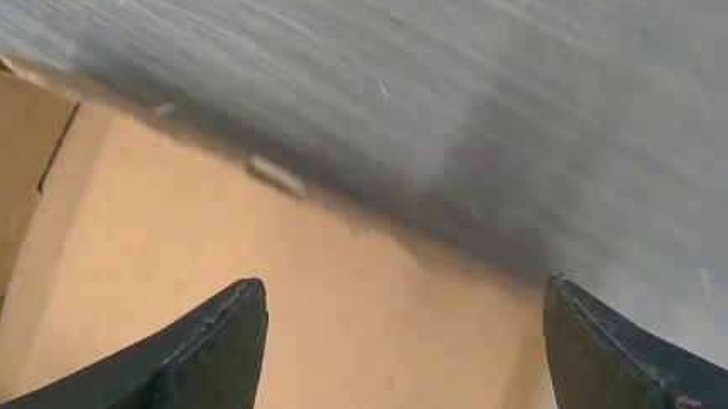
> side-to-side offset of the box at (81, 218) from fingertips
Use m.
0.159 m to the left
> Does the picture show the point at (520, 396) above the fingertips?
no
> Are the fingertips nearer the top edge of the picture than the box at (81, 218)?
no
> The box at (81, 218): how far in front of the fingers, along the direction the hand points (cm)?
approximately 12.3 cm
